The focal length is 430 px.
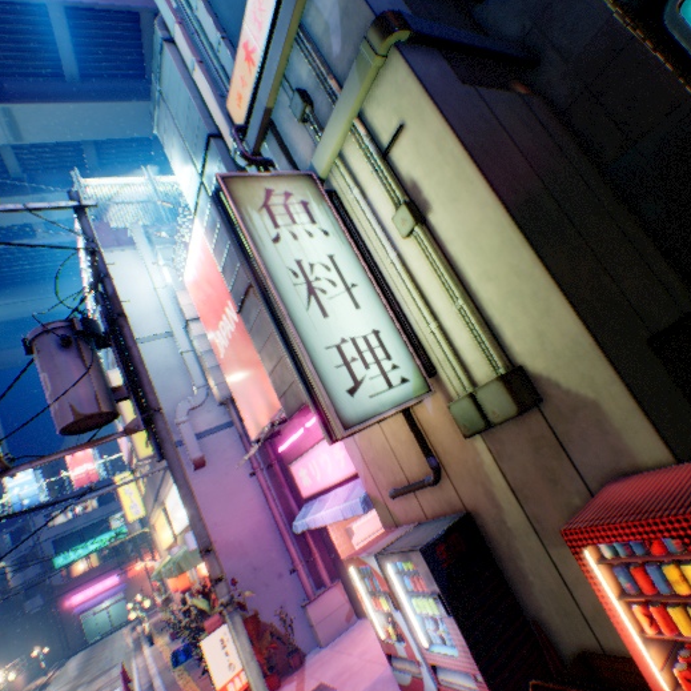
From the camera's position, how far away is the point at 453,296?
183 inches

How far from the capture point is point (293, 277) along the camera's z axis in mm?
4887

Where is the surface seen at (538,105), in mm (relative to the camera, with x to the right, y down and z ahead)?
(2602, -3216, 5510)

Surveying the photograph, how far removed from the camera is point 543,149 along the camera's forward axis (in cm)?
494

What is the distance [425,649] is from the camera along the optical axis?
5.39 meters

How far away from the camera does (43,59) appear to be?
19.3 meters

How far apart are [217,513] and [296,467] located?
2.13m

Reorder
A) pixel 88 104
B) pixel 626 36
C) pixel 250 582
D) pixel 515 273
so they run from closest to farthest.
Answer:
1. pixel 515 273
2. pixel 626 36
3. pixel 250 582
4. pixel 88 104

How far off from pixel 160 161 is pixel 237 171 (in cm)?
2213

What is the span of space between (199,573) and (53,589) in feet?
147

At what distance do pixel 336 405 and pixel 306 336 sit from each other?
0.81 m

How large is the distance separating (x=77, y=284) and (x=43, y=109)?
17.2 meters

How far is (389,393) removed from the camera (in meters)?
4.71

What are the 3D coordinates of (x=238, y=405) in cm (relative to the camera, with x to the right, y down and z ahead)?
(-272, 154, 1126)

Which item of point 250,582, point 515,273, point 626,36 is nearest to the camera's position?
point 515,273

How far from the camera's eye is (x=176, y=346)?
1210 centimetres

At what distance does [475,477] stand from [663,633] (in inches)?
94.1

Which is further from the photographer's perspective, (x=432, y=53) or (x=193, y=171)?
(x=193, y=171)

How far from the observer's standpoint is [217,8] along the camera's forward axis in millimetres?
7459

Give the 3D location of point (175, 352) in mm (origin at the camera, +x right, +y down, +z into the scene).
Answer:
(-4640, 173, 12029)

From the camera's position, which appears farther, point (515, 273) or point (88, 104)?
point (88, 104)

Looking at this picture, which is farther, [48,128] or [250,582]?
[48,128]

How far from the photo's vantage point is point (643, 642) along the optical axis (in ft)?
10.0
